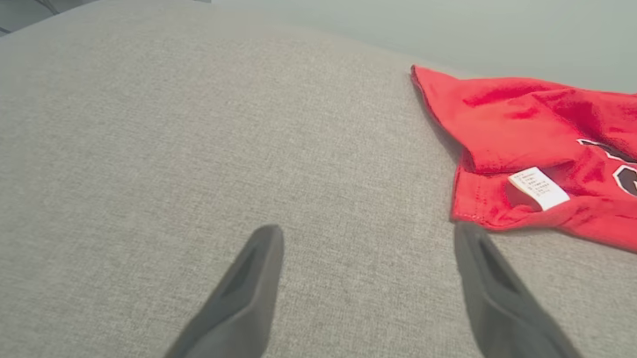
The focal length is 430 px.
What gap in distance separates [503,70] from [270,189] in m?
0.63

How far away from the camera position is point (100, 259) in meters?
0.20

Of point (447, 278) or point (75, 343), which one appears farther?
point (447, 278)

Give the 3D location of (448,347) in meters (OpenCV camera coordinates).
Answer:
(0.058, 0.076, 0.190)

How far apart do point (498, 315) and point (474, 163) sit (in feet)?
0.70

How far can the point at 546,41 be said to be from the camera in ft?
2.25

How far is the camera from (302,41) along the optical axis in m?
0.42

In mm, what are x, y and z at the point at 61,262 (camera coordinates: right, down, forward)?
(-109, 36, 199)

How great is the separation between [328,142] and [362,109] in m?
0.06

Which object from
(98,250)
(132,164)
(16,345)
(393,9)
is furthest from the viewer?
(393,9)

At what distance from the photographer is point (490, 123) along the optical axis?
12.51 inches

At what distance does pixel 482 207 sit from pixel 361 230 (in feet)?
0.24

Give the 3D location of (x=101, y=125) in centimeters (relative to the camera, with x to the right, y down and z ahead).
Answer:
(-12.6, -3.1, 26.9)

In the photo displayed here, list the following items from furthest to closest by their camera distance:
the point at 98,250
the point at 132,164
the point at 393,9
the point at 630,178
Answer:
the point at 393,9 > the point at 630,178 > the point at 132,164 > the point at 98,250

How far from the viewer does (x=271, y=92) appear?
12.82 inches

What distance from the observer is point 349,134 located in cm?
29.5

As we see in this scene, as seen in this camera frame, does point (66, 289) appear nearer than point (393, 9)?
Yes

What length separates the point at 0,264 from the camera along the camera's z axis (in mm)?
196

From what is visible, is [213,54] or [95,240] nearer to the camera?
[95,240]

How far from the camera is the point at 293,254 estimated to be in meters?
0.21

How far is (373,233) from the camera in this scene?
0.755 ft

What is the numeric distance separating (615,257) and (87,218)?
28.8cm

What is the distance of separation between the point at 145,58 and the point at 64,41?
68mm
